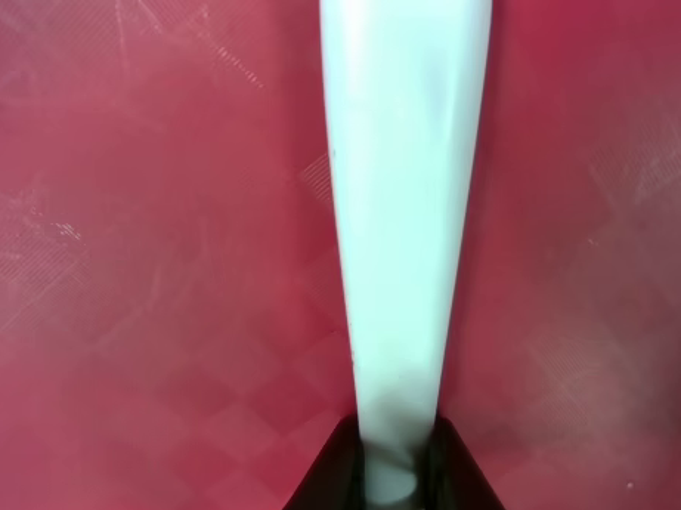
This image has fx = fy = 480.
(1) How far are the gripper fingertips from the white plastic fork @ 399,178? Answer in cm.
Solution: About 5.3 centimeters straight-line.
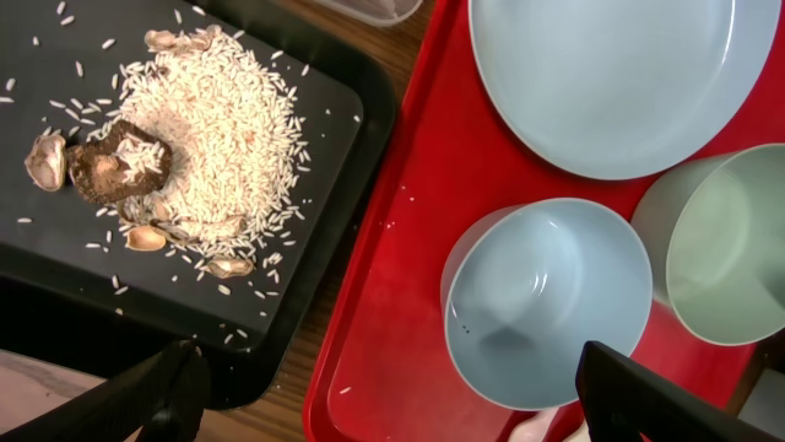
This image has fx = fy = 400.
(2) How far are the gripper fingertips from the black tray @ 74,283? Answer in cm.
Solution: About 20.2 centimeters straight-line.
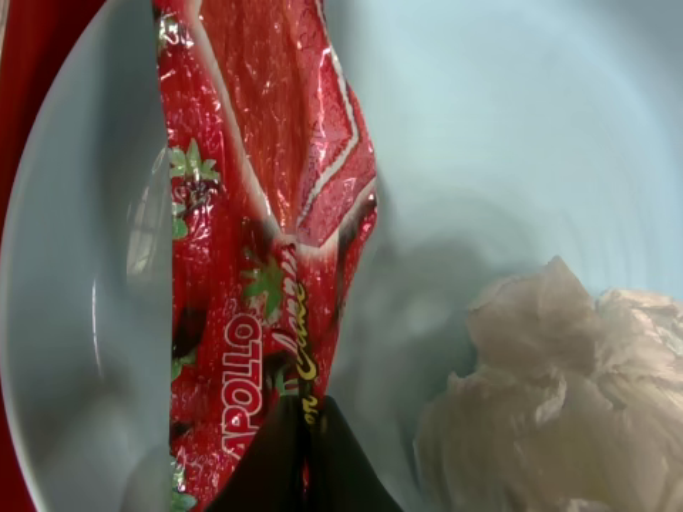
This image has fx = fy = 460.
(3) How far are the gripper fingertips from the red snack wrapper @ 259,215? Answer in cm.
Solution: About 4.3 centimeters straight-line.
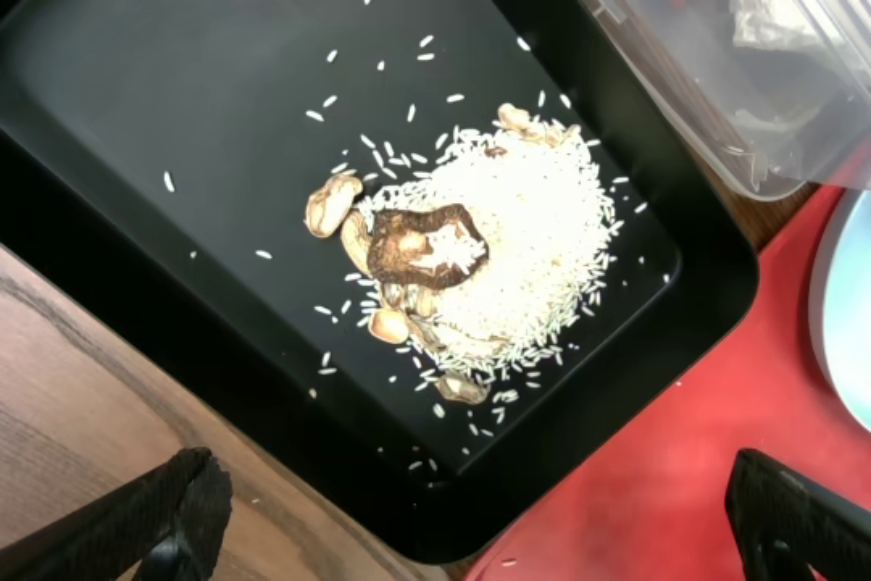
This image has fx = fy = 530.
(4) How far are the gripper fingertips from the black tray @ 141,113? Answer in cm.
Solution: About 18.4 centimeters straight-line.
